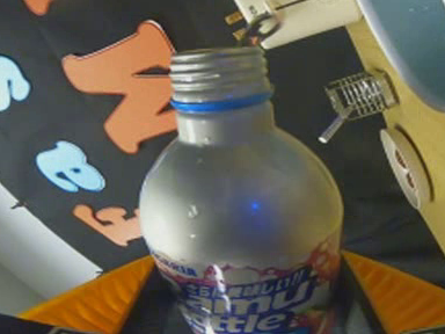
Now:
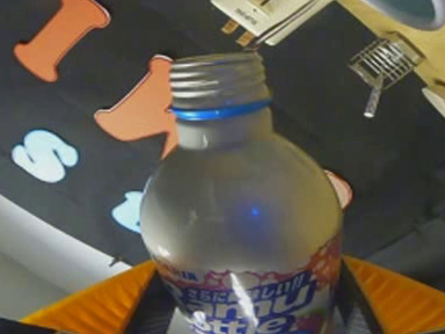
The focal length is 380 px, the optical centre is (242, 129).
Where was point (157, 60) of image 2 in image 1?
[147, 25]
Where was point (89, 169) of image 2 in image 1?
[34, 109]
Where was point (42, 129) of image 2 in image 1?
[7, 57]
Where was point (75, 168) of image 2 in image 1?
[21, 104]
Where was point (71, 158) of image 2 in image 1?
[21, 92]
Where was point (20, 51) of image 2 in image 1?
out of view
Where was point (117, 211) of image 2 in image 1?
[42, 157]
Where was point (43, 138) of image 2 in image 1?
[4, 66]
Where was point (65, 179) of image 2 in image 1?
[6, 111]
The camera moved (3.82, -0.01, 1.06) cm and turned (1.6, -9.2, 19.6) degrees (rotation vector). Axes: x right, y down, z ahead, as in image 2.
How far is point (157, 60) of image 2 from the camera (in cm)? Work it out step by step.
Same point in image 1: (147, 25)
Lens distortion: too large to triangulate
Estimated depth ≈ 92.1 cm
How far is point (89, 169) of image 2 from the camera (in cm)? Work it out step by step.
Same point in image 1: (34, 109)
Lens distortion: too large to triangulate
Estimated depth ≈ 109.0 cm
